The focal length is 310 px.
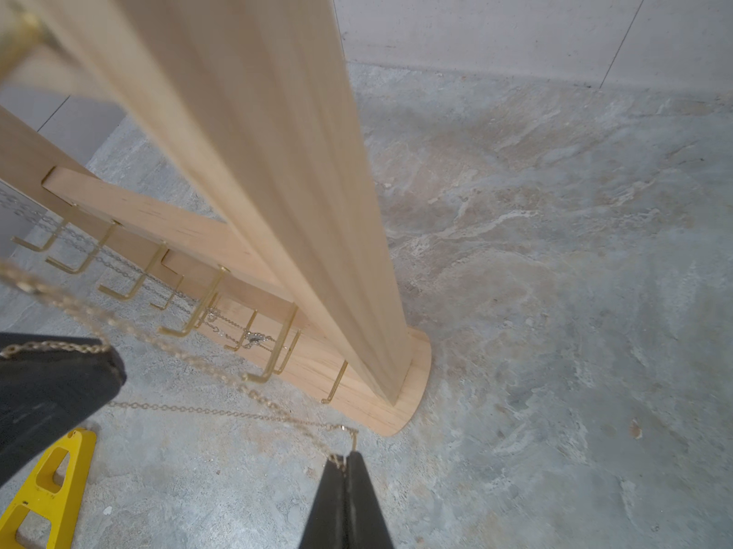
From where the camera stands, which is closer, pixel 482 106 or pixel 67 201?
pixel 67 201

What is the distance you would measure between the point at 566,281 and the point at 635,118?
17.8cm

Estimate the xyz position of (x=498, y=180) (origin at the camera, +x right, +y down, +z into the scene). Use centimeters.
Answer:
(13.2, -8.8, 33.1)

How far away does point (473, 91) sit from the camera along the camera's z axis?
0.385 metres

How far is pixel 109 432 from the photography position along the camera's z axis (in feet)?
0.979

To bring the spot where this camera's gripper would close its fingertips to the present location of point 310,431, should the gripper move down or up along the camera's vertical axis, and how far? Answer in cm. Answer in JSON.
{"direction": "down", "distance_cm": 7.5}

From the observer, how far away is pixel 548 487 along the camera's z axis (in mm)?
223

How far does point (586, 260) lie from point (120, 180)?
0.620m

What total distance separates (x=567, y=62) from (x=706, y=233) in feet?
0.708

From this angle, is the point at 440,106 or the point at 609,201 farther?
the point at 440,106

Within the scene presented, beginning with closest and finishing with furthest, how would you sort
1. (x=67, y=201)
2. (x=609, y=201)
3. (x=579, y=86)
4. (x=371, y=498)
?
(x=371, y=498) → (x=67, y=201) → (x=609, y=201) → (x=579, y=86)

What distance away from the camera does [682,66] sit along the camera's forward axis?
33.2 centimetres

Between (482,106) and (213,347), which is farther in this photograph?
(482,106)

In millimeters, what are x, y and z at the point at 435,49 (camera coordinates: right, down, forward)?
(85, -267, 417)

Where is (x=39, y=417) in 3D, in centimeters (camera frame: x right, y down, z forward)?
(-11.4, 4.6, 9.5)

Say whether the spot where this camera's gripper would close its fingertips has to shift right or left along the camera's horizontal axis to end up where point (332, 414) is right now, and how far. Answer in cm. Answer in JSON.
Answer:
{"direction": "left", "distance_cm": 2.5}

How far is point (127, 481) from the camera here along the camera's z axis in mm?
275

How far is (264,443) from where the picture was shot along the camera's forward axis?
0.268m

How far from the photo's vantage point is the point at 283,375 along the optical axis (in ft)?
0.920

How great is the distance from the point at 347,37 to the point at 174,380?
1.559 ft

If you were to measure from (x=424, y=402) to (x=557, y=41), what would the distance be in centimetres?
37.7

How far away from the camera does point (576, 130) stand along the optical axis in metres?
0.336

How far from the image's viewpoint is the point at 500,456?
23.5cm

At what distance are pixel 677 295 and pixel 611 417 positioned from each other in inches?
4.17

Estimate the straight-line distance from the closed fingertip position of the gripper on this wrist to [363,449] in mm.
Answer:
179

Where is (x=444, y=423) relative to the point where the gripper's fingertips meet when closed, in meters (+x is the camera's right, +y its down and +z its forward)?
(0.069, 0.058, 0.158)

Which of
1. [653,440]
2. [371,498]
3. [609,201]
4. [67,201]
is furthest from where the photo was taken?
[609,201]
